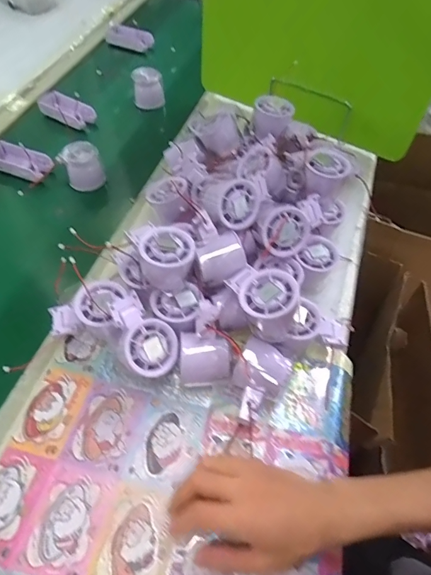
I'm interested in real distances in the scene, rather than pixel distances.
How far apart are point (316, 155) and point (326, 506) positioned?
399mm

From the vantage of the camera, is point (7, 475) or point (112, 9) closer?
point (7, 475)

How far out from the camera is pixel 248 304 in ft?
1.329

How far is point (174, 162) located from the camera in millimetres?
596

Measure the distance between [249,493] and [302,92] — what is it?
0.638 metres

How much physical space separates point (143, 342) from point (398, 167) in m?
0.889

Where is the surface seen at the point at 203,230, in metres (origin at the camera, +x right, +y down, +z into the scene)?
(-0.014, -0.067, 0.481)

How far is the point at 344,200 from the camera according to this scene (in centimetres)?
63.3

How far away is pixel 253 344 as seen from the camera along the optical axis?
43.5cm

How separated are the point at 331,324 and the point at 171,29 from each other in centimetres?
86.5

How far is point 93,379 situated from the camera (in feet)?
1.481

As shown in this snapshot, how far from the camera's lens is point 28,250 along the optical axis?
0.634 m

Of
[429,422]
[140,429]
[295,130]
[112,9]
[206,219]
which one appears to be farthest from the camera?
[112,9]

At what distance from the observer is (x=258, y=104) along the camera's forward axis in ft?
1.995

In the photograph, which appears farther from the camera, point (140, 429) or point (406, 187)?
point (406, 187)

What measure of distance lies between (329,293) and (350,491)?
0.254m

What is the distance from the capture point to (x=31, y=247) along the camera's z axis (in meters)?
0.637

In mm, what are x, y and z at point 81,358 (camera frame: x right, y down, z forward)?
(-155, 82, 466)

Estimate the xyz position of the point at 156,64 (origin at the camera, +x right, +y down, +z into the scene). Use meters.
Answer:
(-0.132, -0.498, 0.915)

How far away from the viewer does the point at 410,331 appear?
0.769m

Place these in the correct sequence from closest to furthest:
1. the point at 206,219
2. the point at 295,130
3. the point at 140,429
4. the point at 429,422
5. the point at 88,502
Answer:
the point at 88,502 < the point at 140,429 < the point at 206,219 < the point at 295,130 < the point at 429,422

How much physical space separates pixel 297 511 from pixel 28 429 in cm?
27.5

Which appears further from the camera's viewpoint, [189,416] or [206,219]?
[206,219]
